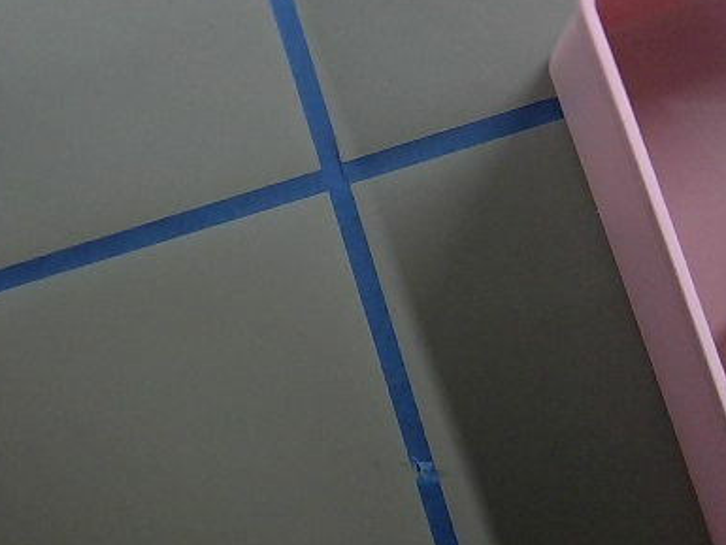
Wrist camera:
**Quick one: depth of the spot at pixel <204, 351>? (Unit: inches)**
About 15.1 in from the camera.

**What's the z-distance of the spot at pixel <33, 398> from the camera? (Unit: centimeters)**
Depth: 38.5 cm.

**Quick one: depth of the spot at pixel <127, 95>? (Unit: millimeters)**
378 mm, roughly.

